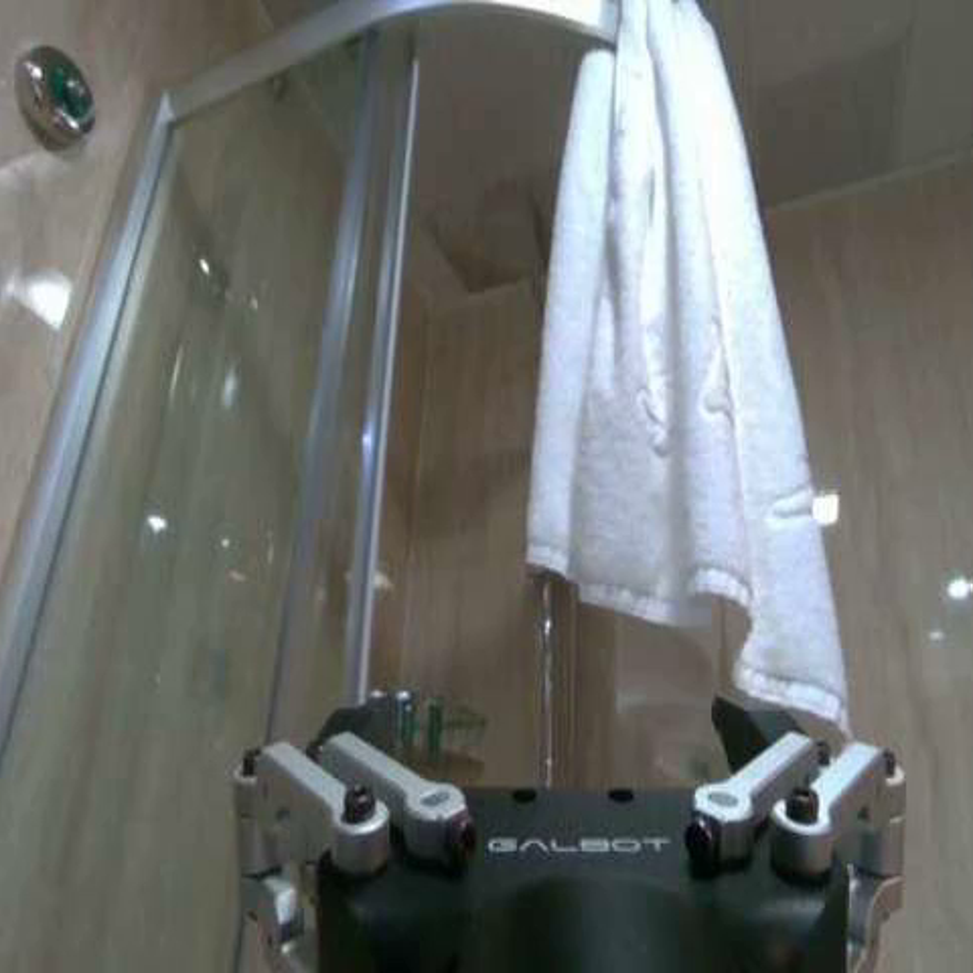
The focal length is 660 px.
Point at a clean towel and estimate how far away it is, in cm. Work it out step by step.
Pixel: (671, 495)
Opposite edges: (539, 401), (786, 357)
Apparent size = √((786 - 539)² + (401 - 357)²) = 251 px
Actual size ≈ 25.1 cm
Depth = focal length × actual size / apparent size = 660 × 25.1 / 251 = 66.0 cm
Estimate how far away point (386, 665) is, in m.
1.528
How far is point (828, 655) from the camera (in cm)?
52.6
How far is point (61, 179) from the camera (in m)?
0.871
